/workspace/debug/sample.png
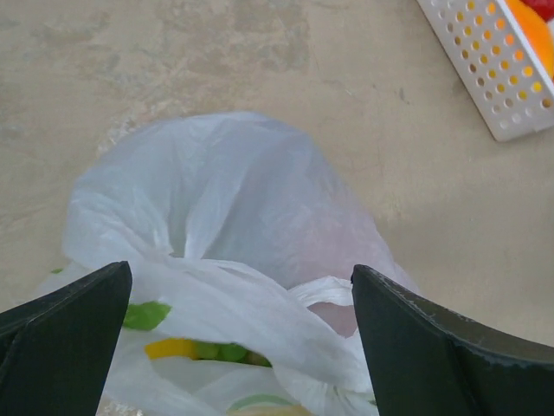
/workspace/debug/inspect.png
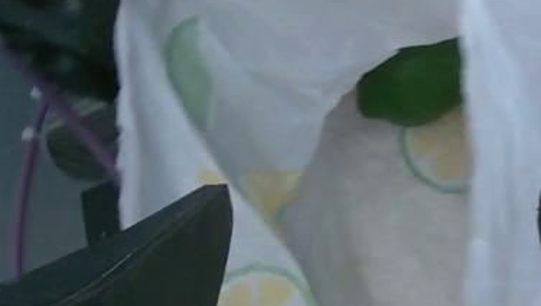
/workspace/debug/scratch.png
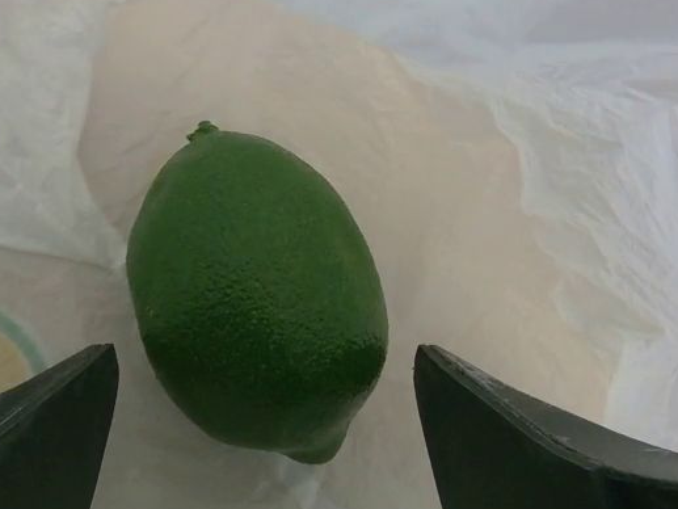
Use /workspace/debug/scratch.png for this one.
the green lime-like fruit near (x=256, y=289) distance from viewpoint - 12.7 centimetres.
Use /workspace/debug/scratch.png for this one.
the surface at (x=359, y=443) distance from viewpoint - 18.4 centimetres.
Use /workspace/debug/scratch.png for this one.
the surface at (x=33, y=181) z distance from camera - 16.8 centimetres.
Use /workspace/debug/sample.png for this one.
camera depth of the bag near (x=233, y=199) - 22.4 centimetres.
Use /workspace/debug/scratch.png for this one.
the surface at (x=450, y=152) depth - 23.7 centimetres.
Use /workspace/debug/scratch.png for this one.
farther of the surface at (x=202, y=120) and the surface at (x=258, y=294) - The surface at (x=202, y=120).
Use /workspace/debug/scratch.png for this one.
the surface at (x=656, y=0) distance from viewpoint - 31.1 centimetres.
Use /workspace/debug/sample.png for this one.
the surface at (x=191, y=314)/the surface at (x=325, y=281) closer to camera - The surface at (x=191, y=314).
